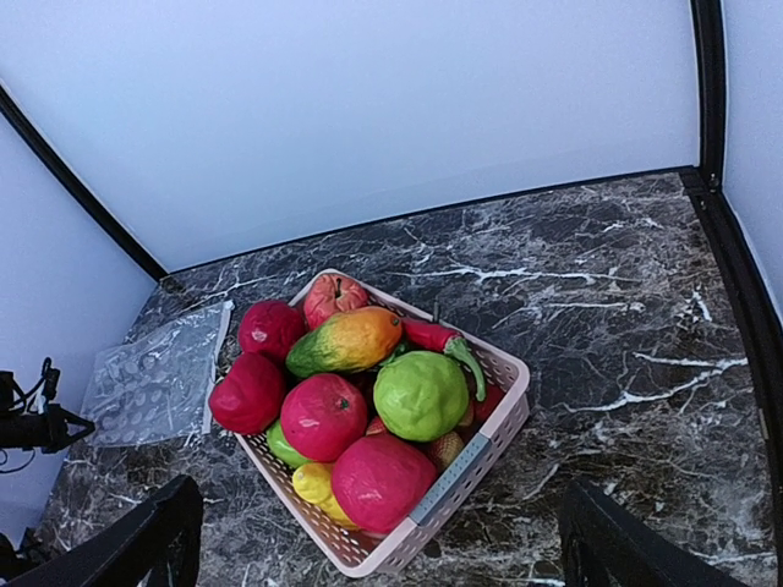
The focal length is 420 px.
does the tool need to go right to center on the basket at (x=338, y=544)
Return JSON. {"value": false}
What's the approach distance from the fingertips to the basket at (x=338, y=544), in centimetres? Return JSON. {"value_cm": 11.5}
